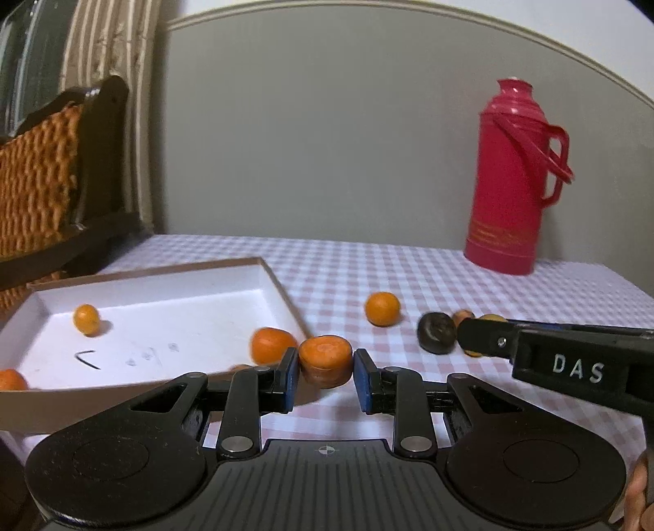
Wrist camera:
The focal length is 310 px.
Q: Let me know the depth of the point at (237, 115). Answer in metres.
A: Roughly 0.565 m.
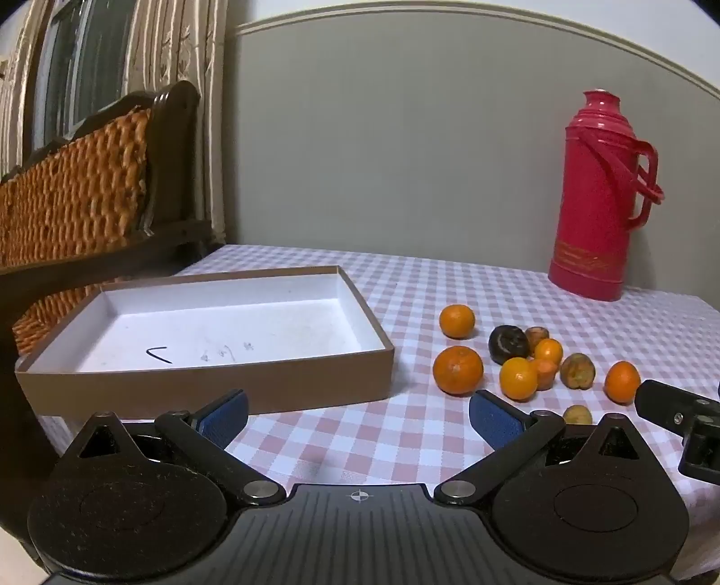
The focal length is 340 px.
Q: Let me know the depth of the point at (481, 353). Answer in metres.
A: Roughly 0.323 m.
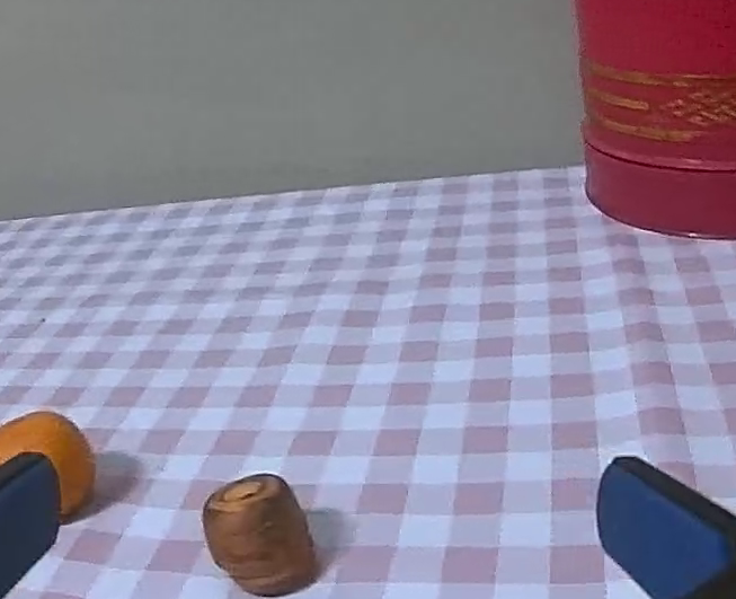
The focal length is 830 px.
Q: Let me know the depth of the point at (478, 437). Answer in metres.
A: Roughly 0.277 m.
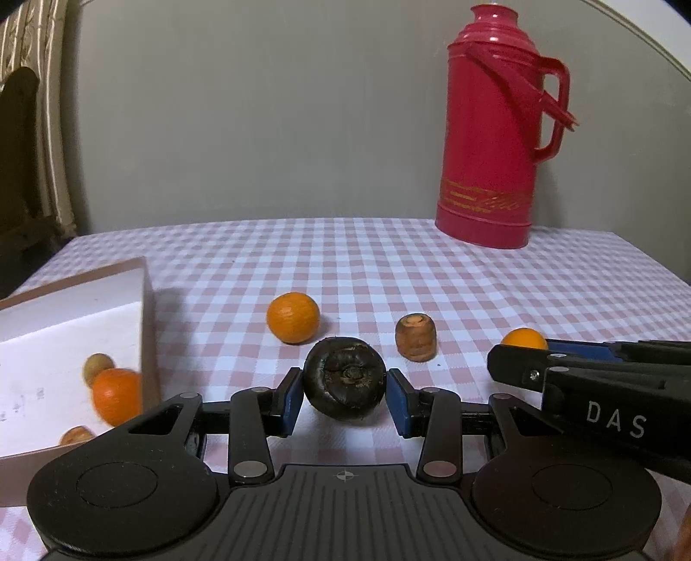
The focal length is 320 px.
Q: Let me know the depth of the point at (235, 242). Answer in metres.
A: Roughly 0.411 m.
